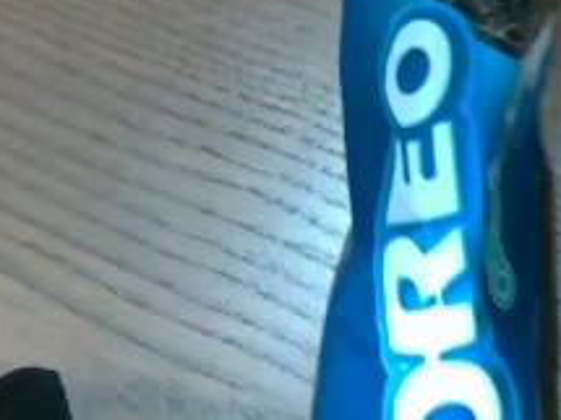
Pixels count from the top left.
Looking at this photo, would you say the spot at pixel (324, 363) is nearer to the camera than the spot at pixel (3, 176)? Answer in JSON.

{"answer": true}

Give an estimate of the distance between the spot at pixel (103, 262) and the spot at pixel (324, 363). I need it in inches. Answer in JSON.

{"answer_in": 2.8}

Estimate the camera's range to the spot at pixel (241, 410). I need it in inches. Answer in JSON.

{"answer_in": 8.3}

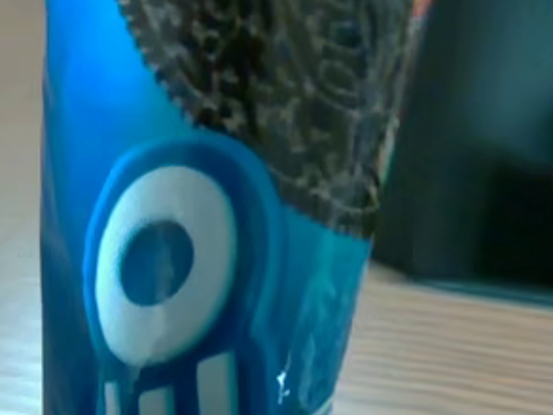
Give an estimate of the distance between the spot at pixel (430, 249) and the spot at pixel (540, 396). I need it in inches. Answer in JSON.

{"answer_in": 2.9}

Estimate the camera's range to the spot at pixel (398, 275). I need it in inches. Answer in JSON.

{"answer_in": 9.6}

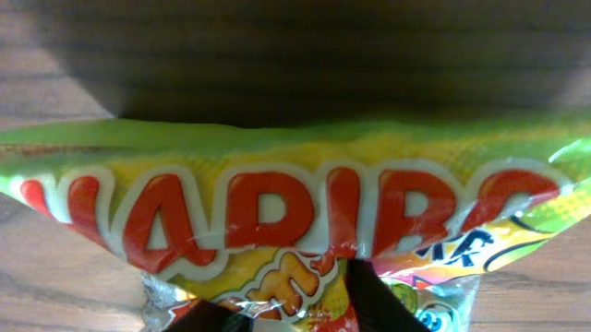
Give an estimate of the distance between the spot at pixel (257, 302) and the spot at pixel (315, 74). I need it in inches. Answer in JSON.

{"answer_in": 2.3}

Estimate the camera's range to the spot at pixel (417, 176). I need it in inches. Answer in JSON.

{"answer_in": 2.6}

